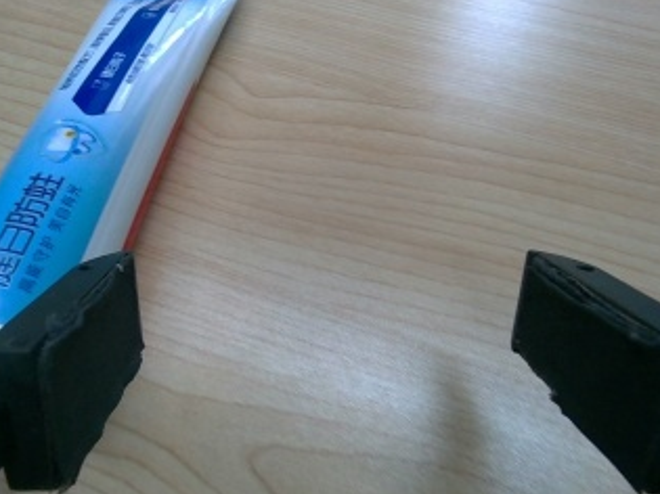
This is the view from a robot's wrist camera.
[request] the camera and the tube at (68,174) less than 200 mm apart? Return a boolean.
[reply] True
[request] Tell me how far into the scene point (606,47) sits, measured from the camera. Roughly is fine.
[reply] 20 cm
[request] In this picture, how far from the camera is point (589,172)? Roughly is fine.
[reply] 16 cm
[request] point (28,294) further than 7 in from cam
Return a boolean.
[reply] False
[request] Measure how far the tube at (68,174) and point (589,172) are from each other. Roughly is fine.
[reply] 16 cm
